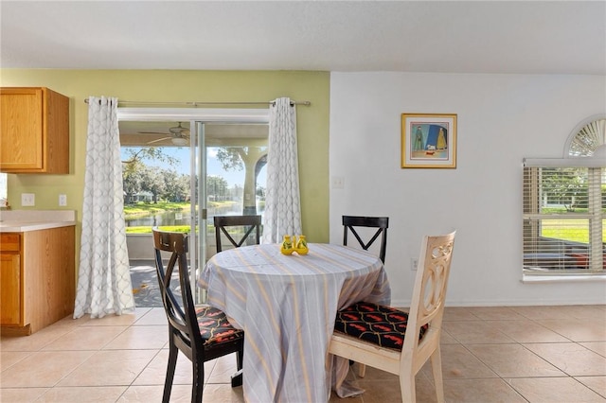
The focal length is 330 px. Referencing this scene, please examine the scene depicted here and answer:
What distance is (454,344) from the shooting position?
2.52 meters

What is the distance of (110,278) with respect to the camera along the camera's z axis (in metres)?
3.11

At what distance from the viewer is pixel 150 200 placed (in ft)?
16.1

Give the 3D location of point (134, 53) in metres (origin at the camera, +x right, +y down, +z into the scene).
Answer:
(-1.50, -1.32, 2.92)

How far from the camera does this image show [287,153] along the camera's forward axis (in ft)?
10.6

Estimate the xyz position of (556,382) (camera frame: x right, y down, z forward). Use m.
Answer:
(1.58, 1.13, 2.03)

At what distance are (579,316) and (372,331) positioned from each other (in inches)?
112

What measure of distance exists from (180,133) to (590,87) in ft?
14.9

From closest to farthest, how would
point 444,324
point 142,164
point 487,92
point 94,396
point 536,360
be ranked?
point 94,396 → point 536,360 → point 444,324 → point 487,92 → point 142,164

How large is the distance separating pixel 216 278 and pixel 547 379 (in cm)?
216

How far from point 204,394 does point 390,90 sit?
3.10 metres

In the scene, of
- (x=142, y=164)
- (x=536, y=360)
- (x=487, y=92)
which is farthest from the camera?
(x=142, y=164)

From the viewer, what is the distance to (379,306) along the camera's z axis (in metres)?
1.88

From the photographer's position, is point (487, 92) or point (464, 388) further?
point (487, 92)

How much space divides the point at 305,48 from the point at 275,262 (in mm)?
1944

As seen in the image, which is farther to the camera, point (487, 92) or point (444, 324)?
point (487, 92)

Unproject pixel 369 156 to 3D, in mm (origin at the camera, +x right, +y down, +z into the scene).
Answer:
(694, -468, 3396)

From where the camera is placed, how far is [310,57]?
3008 millimetres

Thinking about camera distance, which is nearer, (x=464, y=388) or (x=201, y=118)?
(x=464, y=388)

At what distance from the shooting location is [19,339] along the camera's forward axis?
262cm

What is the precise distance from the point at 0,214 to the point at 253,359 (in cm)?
320

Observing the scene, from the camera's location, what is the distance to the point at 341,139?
338 centimetres

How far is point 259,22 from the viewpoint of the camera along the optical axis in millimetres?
2398
